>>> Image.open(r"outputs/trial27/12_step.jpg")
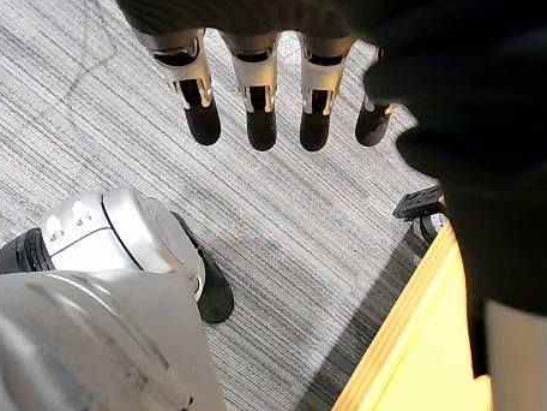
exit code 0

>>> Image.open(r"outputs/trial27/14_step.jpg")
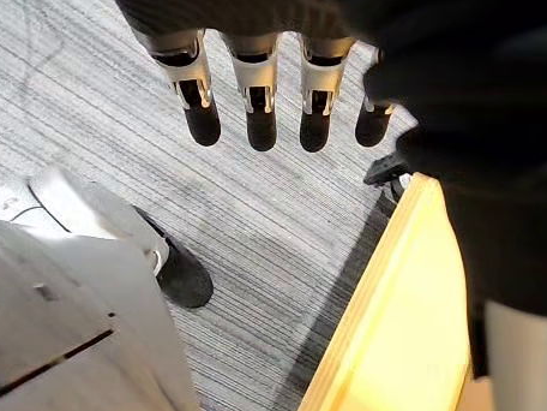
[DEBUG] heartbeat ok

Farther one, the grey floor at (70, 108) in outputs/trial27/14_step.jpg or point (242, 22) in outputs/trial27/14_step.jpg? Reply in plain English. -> The grey floor at (70, 108) in outputs/trial27/14_step.jpg is further away.
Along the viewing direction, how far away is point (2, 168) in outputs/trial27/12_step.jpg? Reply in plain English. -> It's about 20.2 in away.
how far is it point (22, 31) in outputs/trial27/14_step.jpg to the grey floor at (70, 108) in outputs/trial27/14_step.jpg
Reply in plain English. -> Somewhere around 5.0 in.
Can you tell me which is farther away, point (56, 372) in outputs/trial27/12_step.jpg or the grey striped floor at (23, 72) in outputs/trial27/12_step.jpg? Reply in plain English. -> I think the grey striped floor at (23, 72) in outputs/trial27/12_step.jpg.
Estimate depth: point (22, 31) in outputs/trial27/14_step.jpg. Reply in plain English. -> Depth: 20.7 in.
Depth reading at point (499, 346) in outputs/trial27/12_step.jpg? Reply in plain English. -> About 2.7 in.
